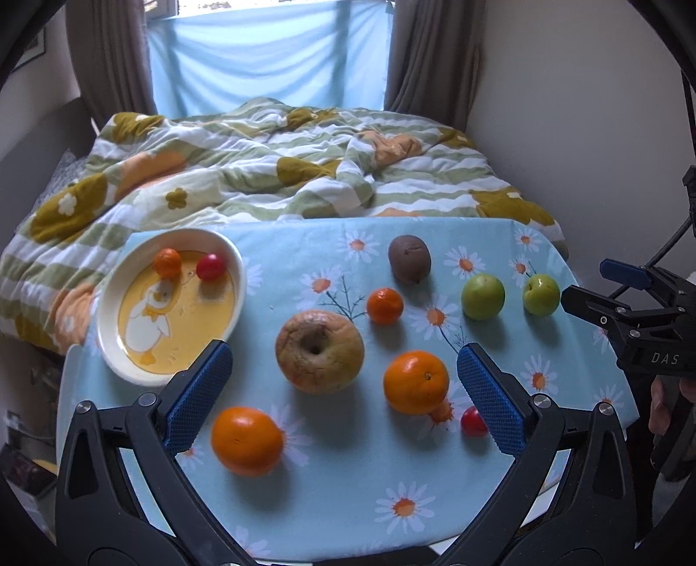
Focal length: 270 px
(1) If a sheet were pulled sideways across the picture so it covered the small mandarin at (384, 306) before the red cherry tomato at (210, 267), which side would it come from, right or left?
Solution: right
(2) Adding atmospheric haze in post, where far objects fade toward gray, which of the yellowish apple at (320, 351) or the brown fruit at (409, 258) would fade more toward gray?
Solution: the brown fruit
(3) To focus on the yellowish apple at (320, 351) instead of the brown fruit at (409, 258), should a photographer set the lens nearer or farther?
Solution: nearer
(4) Slicing the image top to bottom at a point between the red cherry tomato at (210, 267) and the brown fruit at (409, 258), would the brown fruit at (409, 258) be in the left or right half?
Solution: right
